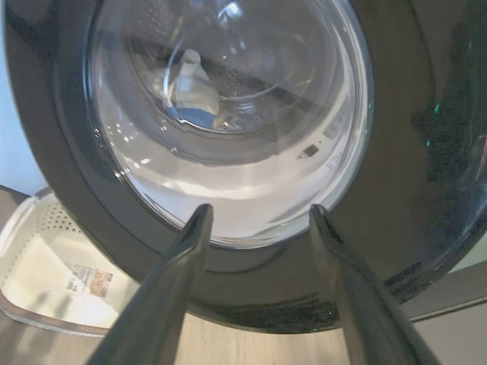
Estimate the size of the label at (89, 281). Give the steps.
Real span ≈ 7.9 cm
Endpoints: (69, 276), (109, 286)
Span in pixels = √((109 - 69)² + (286 - 276)²) = 41 px
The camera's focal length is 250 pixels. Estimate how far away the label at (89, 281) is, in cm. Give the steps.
Distance from the camera = focal length × real span / span in pixels = 250 × 7.9 / 41 = 48.2 cm
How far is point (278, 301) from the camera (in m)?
0.270
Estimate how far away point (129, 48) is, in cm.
30.0
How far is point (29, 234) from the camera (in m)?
0.437
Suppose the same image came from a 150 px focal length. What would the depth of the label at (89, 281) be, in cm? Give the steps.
Distance from the camera = focal length × real span / span in pixels = 150 × 7.9 / 41 = 28.9 cm
